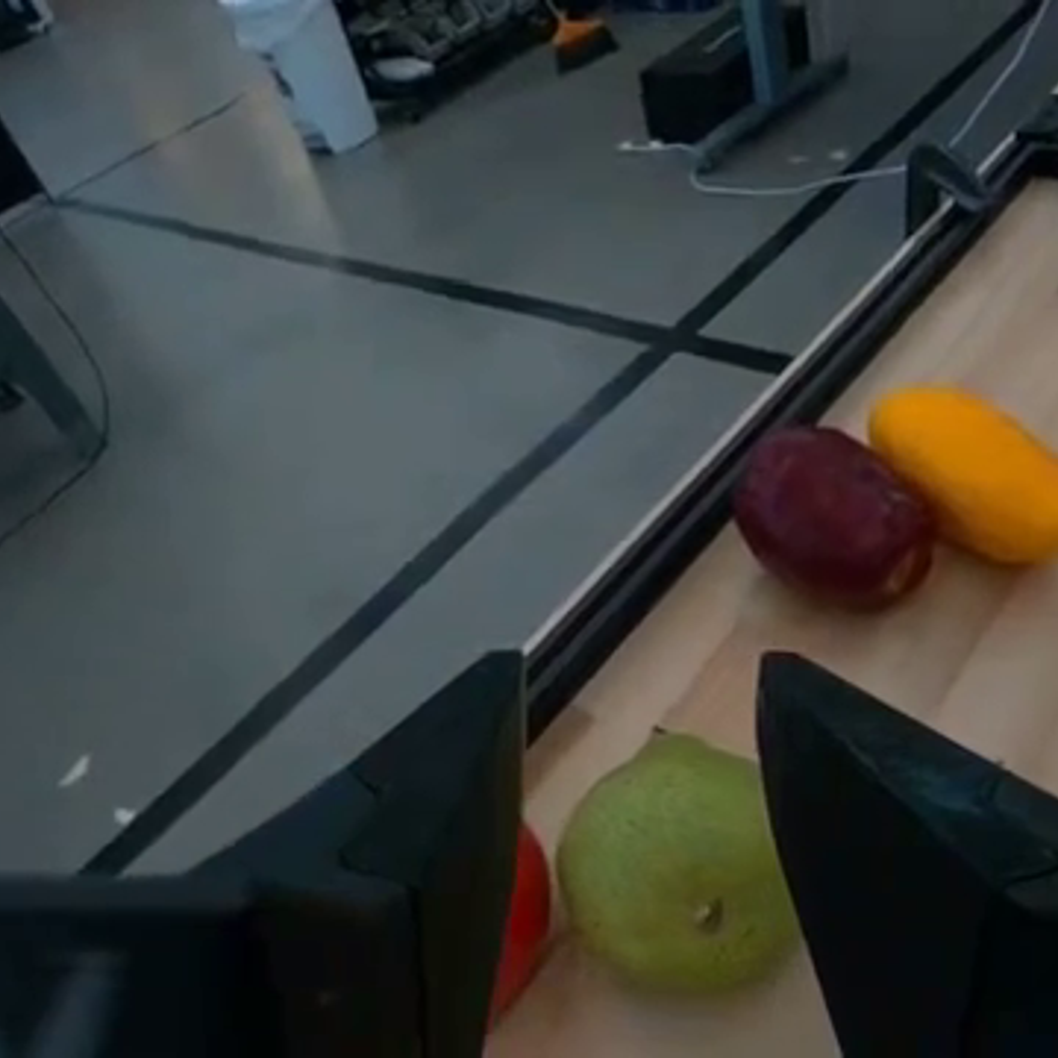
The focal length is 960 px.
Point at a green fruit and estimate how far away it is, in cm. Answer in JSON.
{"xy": [671, 880], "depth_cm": 27.3}
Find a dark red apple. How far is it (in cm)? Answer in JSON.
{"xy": [836, 518], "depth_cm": 37.5}
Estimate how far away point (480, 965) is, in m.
0.079
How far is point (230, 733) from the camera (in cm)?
159.4
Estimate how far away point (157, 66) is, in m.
4.915
